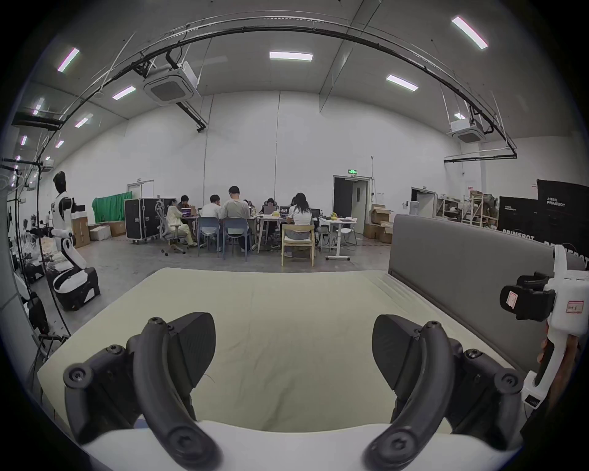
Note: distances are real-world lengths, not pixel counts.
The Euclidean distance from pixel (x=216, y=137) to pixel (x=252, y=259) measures 4.90 m.
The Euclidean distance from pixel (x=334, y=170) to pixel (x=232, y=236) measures 4.49 m.
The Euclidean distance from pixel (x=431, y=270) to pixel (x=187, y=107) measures 6.11 m.
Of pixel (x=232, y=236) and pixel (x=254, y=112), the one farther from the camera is pixel (x=254, y=112).
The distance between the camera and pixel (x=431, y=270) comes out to 0.87 m.
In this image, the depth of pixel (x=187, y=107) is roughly 3.45 m.
